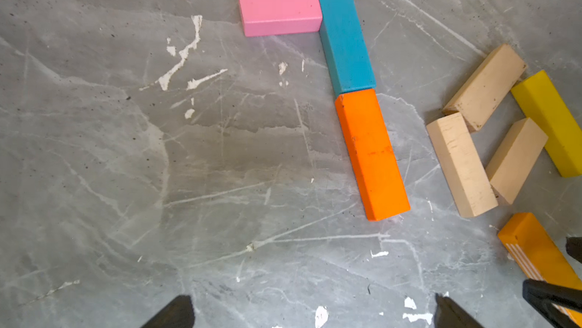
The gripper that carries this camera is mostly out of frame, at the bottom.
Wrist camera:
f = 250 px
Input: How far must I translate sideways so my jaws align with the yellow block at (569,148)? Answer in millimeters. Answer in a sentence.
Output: The left-right offset of the yellow block at (569,148) with respect to the end effector is 231 millimeters to the right.
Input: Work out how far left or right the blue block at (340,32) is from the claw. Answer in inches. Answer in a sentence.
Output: The TCP must translate sideways to align with the blue block at (340,32), by 0.9 inches to the right.
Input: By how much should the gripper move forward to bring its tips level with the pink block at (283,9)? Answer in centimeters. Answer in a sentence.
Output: Looking down the gripper's axis, the fingertips are behind the pink block at (283,9) by 15.2 centimeters.
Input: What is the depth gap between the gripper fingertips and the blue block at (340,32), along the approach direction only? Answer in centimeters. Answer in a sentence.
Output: Ignoring sideways offset, the blue block at (340,32) is ahead of the fingertips along the gripper's axis by 15.3 centimeters.
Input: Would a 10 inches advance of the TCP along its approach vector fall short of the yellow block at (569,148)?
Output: No.
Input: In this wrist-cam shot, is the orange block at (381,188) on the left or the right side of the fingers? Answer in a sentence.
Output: The side of the gripper that the orange block at (381,188) is on is the right.
